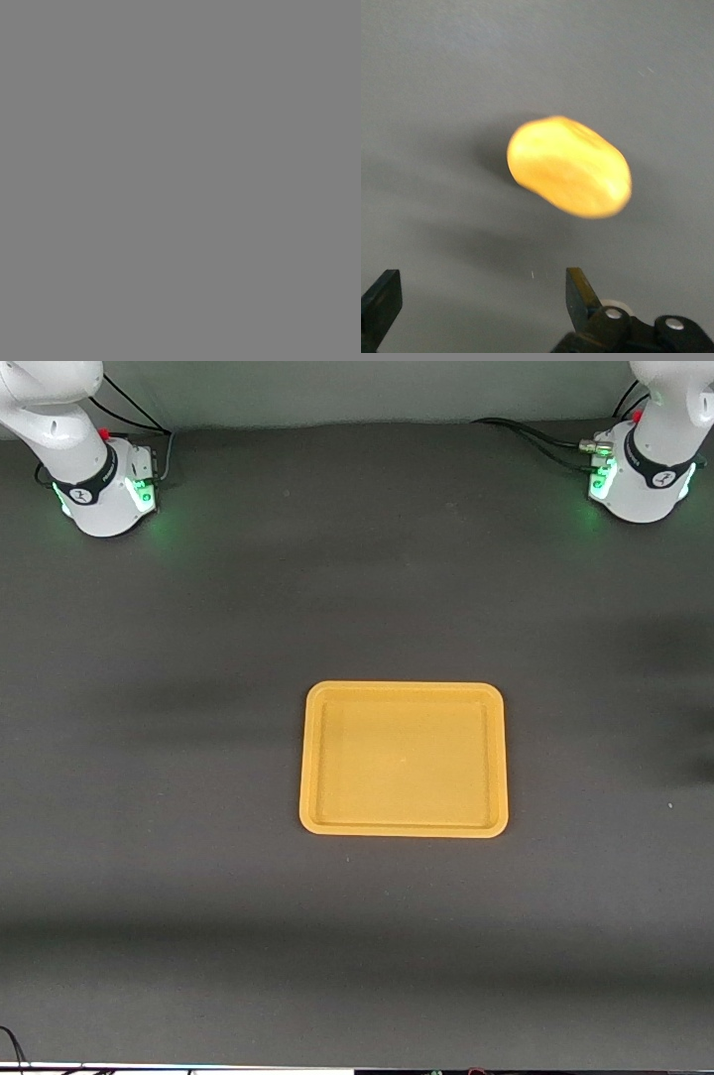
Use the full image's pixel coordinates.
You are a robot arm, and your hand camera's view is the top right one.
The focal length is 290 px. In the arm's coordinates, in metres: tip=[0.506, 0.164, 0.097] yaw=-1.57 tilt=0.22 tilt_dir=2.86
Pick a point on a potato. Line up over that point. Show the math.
Potato: pixel (570, 168)
Going straight down, the gripper lands at: (497, 213)
Offset right in the picture: about 0.055 m
Offset up in the picture: about 0.056 m
Picture right, in the arm's axes = (cos(yaw), sin(yaw)) = (cos(-1.57), sin(-1.57)) = (0.001, -1.000)
Picture up, in the arm's axes = (-sin(yaw), cos(yaw)) = (1.000, 0.001)
Move = offset right * picture right + offset up * picture up = 0.055 * (0.001, -1.000) + 0.056 * (1.000, 0.001) = (0.056, -0.055) m
Goal = tip + move = (0.506, 0.164) + (0.056, -0.055) = (0.562, 0.109) m
Distance to move = sqrt(0.056^2 + (-0.055)^2) = 0.078 m
Lined up before moving (within 0.02 m)? 0.078 >= 0.02, so no
